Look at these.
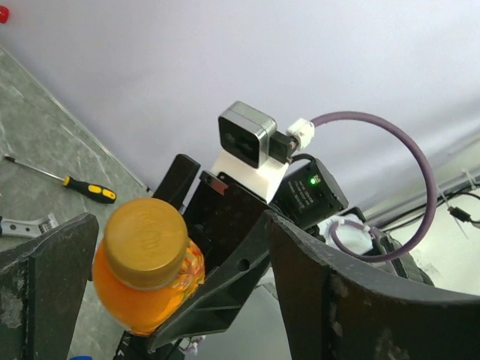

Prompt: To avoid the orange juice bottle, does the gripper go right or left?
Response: right

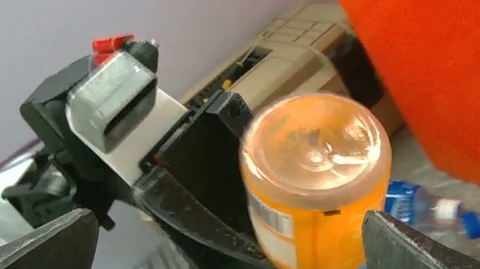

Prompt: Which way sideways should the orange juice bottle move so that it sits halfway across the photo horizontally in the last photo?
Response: left

